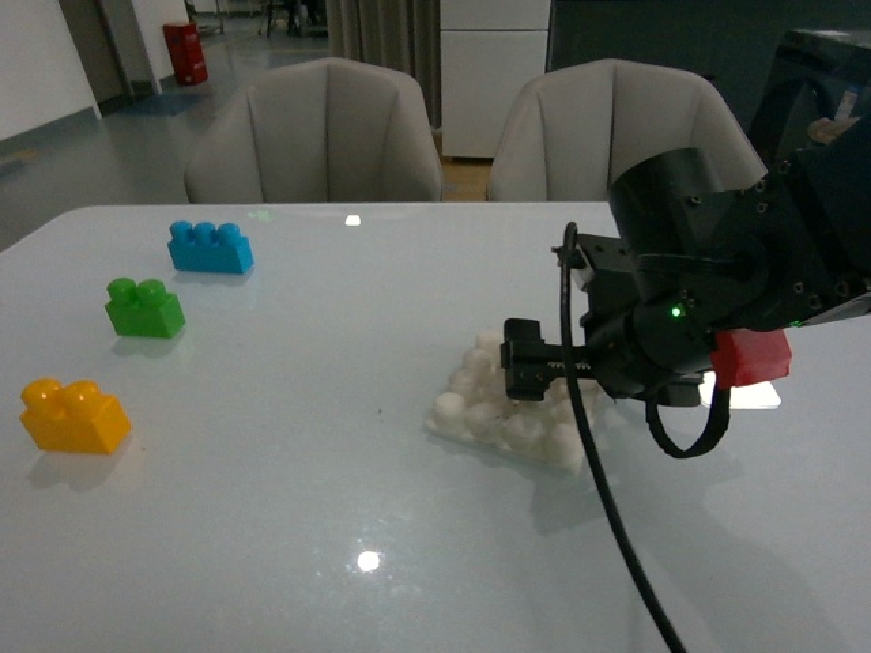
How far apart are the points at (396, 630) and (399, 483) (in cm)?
10.7
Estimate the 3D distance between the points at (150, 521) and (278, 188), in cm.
76.5
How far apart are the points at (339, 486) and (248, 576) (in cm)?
8.8
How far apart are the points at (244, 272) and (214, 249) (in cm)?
4.4
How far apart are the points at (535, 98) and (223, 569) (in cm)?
90.4
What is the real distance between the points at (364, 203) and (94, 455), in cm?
69.7
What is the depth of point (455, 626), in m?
0.317
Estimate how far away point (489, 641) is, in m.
0.314
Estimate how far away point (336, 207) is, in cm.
105.9
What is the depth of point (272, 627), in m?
0.324
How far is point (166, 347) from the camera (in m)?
0.559
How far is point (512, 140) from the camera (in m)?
0.950
